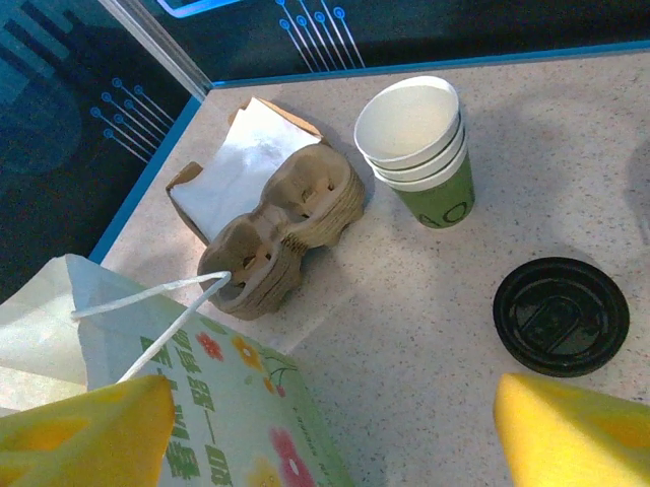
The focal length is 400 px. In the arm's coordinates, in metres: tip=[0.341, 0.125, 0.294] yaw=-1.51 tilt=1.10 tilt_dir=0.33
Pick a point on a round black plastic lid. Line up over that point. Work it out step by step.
Round black plastic lid: pixel (561, 309)
Going straight down, the gripper lands at: (500, 468)
Error right in the picture ≈ 0.074 m
Error up in the picture ≈ 0.106 m
Picture right, in the arm's axes = (cos(yaw), sin(yaw)) = (cos(-1.51), sin(-1.51)) = (0.061, -0.998)
Picture up, in the arm's axes = (-sin(yaw), cos(yaw)) = (0.998, 0.061)
Move = error right · picture right + error up · picture up = 0.074 · (0.061, -0.998) + 0.106 · (0.998, 0.061) = (0.110, -0.067) m
Target = tip + move = (0.341, 0.125) + (0.110, -0.067) = (0.451, 0.058) m
Length of the move = √(0.110² + (-0.067)²) = 0.129 m
Lined up already (within 0.02 m)? 0.129 ≥ 0.02, so no
